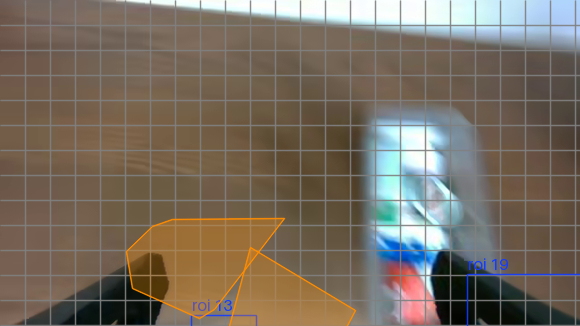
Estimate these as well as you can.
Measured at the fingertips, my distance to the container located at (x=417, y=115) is thirty-seven centimetres.
